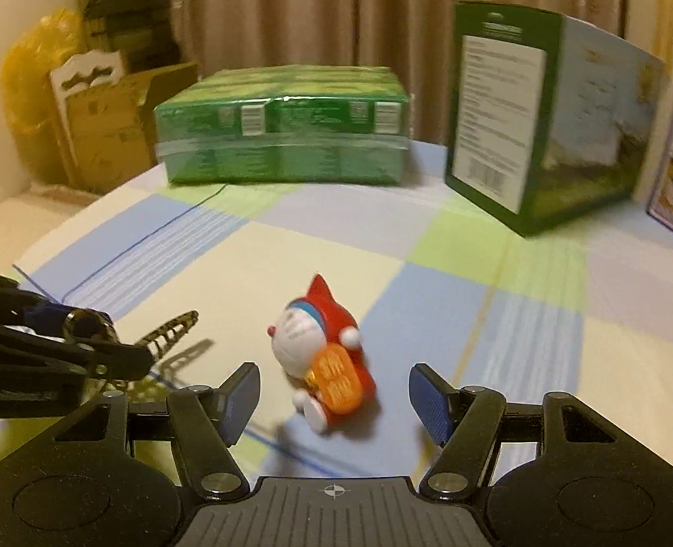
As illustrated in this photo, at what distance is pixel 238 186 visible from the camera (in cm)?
40.2

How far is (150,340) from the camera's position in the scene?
0.19 m

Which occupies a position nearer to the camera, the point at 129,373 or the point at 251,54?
the point at 129,373

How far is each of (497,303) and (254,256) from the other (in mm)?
186

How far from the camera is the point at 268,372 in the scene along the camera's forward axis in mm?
211

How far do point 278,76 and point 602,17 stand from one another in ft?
3.64

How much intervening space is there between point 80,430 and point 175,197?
358 millimetres

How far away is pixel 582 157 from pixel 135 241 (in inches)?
16.69

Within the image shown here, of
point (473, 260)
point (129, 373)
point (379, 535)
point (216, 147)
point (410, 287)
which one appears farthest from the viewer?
point (216, 147)

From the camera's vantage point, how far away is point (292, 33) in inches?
49.94

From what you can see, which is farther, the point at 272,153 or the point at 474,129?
the point at 272,153

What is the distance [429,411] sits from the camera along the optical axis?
109mm

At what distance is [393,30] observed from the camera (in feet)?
3.62

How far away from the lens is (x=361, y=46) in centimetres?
115.1

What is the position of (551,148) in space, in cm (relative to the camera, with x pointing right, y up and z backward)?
(17.6, 10.3, -27.1)

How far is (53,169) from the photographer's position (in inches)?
44.58

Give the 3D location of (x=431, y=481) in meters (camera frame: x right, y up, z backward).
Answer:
(0.016, -0.035, -0.057)

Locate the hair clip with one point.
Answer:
(169, 329)
